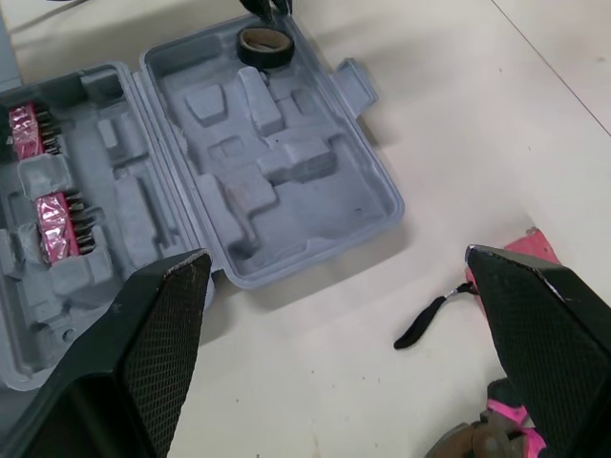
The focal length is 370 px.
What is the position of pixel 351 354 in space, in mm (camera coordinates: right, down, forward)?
(26, 76, 224)

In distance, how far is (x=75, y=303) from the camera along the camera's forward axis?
22.2cm

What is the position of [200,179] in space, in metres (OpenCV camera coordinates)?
(-0.071, -0.032, 0.248)

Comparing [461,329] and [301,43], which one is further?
[301,43]

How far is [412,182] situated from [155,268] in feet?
0.696

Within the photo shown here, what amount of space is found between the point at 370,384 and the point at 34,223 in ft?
0.766

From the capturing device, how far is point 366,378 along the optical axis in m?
0.220

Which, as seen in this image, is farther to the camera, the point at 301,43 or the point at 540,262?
the point at 301,43

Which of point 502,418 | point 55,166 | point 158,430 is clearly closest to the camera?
point 158,430

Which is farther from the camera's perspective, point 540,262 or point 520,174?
point 520,174

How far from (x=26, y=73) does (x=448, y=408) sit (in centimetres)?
38.4

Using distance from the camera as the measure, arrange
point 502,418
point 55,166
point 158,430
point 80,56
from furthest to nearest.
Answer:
point 80,56 → point 55,166 → point 502,418 → point 158,430

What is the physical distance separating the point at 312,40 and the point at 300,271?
0.194m

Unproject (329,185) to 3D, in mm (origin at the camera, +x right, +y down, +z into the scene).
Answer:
(15, -30, 259)

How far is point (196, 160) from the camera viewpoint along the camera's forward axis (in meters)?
0.260

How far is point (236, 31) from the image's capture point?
293mm

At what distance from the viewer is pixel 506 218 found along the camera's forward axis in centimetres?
25.4

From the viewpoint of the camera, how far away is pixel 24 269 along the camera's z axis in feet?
0.754

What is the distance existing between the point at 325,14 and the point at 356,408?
0.303m

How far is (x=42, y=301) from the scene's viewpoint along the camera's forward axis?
8.82 inches

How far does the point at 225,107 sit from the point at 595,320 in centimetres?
26.2

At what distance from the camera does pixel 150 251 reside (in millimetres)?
230

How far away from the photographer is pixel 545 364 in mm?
71
